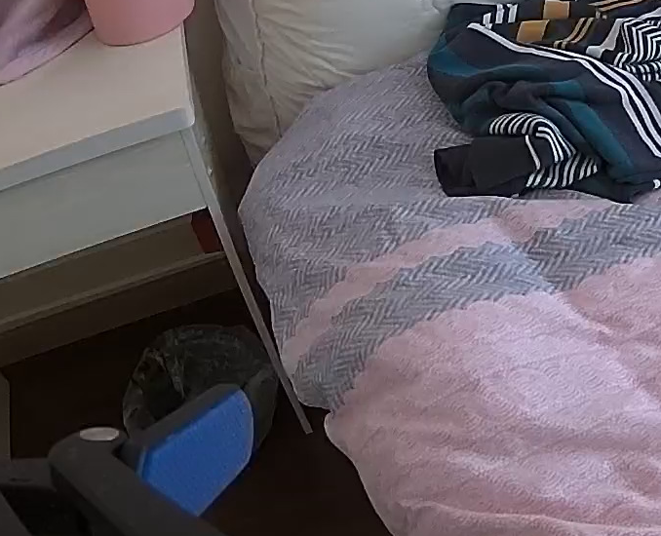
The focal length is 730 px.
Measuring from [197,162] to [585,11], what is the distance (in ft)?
1.58

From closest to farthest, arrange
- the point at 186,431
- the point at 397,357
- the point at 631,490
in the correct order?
1. the point at 186,431
2. the point at 631,490
3. the point at 397,357

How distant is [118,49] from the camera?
79.7 cm

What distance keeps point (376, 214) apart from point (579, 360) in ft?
0.79

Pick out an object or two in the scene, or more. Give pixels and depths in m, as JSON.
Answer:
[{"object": "bin", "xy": [188, 367], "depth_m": 1.193}]

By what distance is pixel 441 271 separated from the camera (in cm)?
62.8

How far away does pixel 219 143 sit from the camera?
1.04 meters

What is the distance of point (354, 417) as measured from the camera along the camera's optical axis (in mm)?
598

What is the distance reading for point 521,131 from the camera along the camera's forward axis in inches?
27.14

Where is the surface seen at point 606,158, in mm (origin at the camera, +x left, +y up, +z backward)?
(-267, 106, -666)

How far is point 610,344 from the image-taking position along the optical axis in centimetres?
56.0

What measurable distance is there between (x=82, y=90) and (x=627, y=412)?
0.63 metres

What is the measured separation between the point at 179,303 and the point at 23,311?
0.33 m

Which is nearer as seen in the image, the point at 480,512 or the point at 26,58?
the point at 480,512

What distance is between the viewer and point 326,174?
0.75 meters

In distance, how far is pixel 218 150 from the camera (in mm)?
1041

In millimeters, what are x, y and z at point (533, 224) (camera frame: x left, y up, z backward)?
(-188, 40, -656)

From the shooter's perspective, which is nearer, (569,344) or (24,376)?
(569,344)
